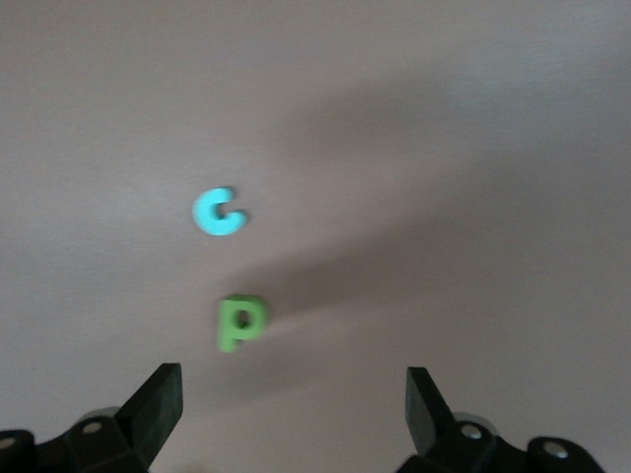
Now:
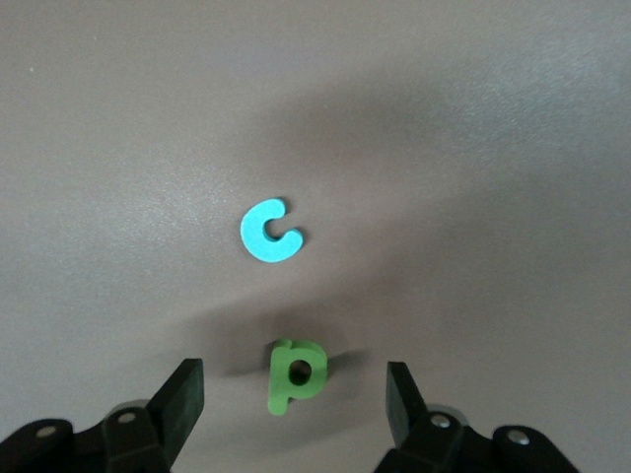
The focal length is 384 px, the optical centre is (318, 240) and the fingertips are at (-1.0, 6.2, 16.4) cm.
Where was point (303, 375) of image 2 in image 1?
[245, 320]
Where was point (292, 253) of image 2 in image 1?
[236, 228]
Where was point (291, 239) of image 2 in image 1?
[235, 218]
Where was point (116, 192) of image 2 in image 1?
[99, 183]
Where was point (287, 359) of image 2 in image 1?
[232, 309]
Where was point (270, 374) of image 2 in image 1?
[219, 320]
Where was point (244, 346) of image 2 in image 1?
[196, 300]
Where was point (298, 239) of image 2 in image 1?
[241, 218]
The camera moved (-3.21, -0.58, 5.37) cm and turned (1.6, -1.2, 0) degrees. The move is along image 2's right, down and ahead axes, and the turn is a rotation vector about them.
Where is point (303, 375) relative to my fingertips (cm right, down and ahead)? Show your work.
Same point in image 1: (245, 320)
Lens distortion: small
Without the rotation = (245, 320) rotated by (-1.6, 1.2, 0) degrees = (253, 331)
Disparity in x = 253 − 303 = -50 px
Pixels from centre = 253 − 318 = -65 px
Depth = (focal length × move right − pixels from centre × move ahead) ÷ disparity = (384 × (-3.21) − (-65) × 5.37) ÷ (-50) = (-1232.64 − (-349.05)) ÷ (-50) = -883.59 ÷ (-50) = 17.7 cm
Right of the camera = (x − centre x) × depth ÷ focal length = (303 − 318) × 17.7 ÷ 384 = -0.7 cm
Down from the camera = (y − centre y) × depth ÷ focal length = (375 − 240) × 17.7 ÷ 384 = 6.2 cm
Offset = (right, down, depth) − fingertips = (-0.7, 6.2, 17.7) − (-1.0, 6.2, 16.4) = (0.3, 0.0, 1.3) cm
Between the fingers? maybe
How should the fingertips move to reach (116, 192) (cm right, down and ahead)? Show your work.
Same point in image 1: (99, 183)
Lens distortion: small
Without the rotation = (99, 183) rotated by (-1.6, 1.2, 0) degrees = (110, 195)
Disparity in x = 110 − 116 = -6 px, too small to triangulate
Depth ≈ 15.8 cm
Right of the camera = (x − centre x) × depth ÷ focal length = (116 − 318) × 15.8 ÷ 384 = -8.3 cm
Down from the camera = (y − centre y) × depth ÷ focal length = (192 − 240) × 15.8 ÷ 384 = -2.0 cm
Offset = (right, down, depth) − fingertips = (-8.3, -2.0, 15.8) − (-1.0, 6.2, 16.4) = (-7.3, -8.2, -0.6) cm
Between the fingers? no
